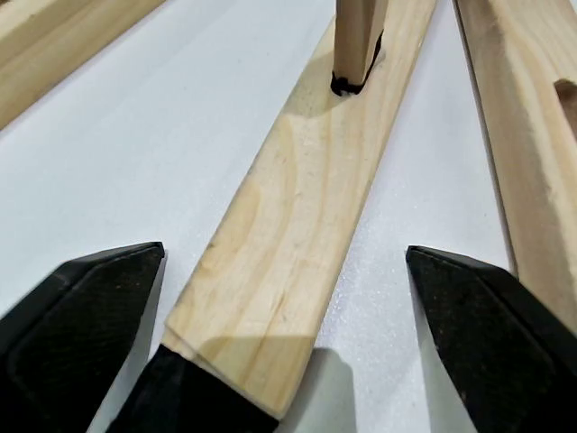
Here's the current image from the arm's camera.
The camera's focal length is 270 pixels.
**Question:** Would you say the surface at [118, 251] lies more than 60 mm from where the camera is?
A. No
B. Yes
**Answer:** B. Yes

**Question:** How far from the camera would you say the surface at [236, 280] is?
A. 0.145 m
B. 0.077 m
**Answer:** B. 0.077 m

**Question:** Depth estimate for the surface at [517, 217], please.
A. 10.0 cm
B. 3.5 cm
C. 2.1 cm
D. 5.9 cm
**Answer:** A. 10.0 cm

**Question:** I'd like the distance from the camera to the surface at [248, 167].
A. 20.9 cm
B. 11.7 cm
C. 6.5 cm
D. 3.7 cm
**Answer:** B. 11.7 cm

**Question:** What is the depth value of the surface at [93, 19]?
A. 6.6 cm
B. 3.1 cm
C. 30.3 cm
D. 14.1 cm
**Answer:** D. 14.1 cm

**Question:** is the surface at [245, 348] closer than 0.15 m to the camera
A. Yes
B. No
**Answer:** A. Yes

